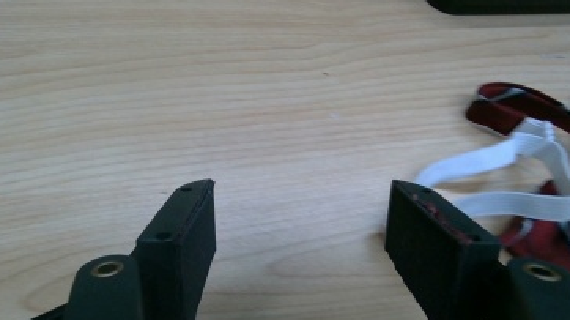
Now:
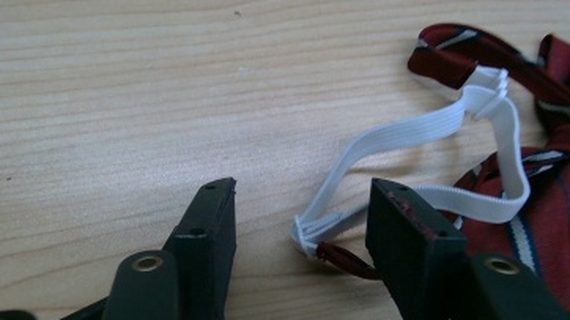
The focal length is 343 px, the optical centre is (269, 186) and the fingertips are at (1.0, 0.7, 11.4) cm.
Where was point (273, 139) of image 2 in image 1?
[363, 169]
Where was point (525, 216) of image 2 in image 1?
out of view
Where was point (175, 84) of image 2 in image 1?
[283, 125]
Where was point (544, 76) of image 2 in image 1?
out of view
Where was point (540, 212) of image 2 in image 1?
out of view
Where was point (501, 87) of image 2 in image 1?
[548, 133]
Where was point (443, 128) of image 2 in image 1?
[499, 160]
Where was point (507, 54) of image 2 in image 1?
[551, 106]
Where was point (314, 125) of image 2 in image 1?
[394, 159]
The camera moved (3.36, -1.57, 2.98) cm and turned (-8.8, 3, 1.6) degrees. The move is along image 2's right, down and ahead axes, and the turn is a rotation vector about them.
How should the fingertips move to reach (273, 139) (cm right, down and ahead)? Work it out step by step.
Match in image 1: (363, 169)
Lens distortion: small
Corrected for the turn = (363, 169) rotated by (8.8, -3, -1.6) degrees = (344, 114)
Shift in x = 344 - 273 = 71 px
Pixels from centre = 344 - 269 = 75 px
Depth = (focal length · move right - pixels from centre · move ahead) / shift = (343 · 3.36 - 75 · 2.98) / 71 = (1152.48 - 223.5) / 71 = 928.98 / 71 = 13.1 cm
Right of the camera = (x - centre x) · depth / focal length = (273 - 269) · 13.1 / 343 = 0.2 cm
Down from the camera = (y - centre y) · depth / focal length = (139 - 186) · 13.1 / 343 = -1.8 cm
From the fingertips = (right, down, depth) - fingertips = (0.2, -1.8, 13.1) - (1.0, 0.7, 11.4) = (-0.8, -2.5, 1.7) cm
Between the fingers? no
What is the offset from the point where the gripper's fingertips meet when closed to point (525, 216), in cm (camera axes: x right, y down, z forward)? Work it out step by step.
Match in image 1: out of view, so can't triangulate
Estimated depth ≈ 10.2 cm
Right of the camera = (x - centre x) · depth / focal length = (525 - 269) · 10.2 / 343 = 7.6 cm
Down from the camera = (y - centre y) · depth / focal length = (216 - 186) · 10.2 / 343 = 0.9 cm
From the fingertips = (right, down, depth) - fingertips = (7.6, 0.9, 10.2) - (1.0, 0.7, 11.4) = (6.6, 0.2, -1.2) cm
Between the fingers? no
